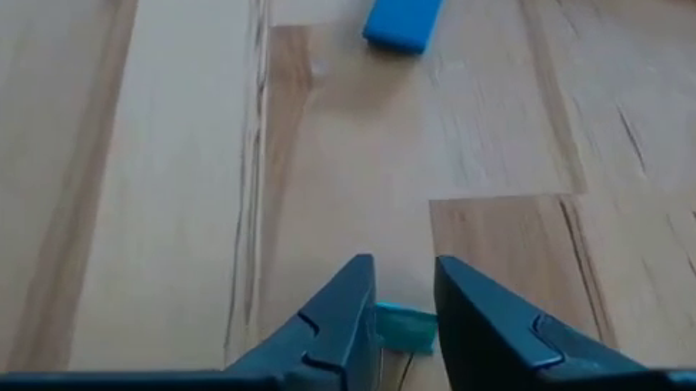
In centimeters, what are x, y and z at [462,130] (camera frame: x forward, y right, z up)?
(12.5, 3.1, 1.8)

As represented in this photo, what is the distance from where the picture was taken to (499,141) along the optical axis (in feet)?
0.404

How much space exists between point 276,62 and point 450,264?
79mm

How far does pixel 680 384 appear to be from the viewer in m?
0.035

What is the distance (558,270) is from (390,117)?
0.058m

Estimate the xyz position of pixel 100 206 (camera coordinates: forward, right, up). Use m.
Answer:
(0.119, -0.062, -0.003)

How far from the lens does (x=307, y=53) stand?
13.9 centimetres

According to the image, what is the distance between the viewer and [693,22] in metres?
0.140

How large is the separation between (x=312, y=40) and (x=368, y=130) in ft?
0.120

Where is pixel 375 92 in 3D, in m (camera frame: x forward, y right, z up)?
(0.132, 0.008, 0.029)

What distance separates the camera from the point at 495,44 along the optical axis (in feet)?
0.453

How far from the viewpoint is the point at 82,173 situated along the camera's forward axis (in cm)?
12.3

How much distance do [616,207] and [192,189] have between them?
0.353 feet

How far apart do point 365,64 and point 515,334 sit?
0.093 m

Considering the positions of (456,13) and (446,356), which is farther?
(456,13)

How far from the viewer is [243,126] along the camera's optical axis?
0.420ft

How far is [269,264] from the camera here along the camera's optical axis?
0.364 feet

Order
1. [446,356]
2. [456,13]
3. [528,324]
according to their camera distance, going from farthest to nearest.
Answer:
[456,13] → [446,356] → [528,324]

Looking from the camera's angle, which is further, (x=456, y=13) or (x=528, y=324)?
(x=456, y=13)

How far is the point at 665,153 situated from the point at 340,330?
105 mm

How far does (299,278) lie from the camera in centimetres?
10.9

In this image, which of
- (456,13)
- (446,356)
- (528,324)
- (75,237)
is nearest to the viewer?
(528,324)

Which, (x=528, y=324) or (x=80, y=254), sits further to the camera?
(x=80, y=254)
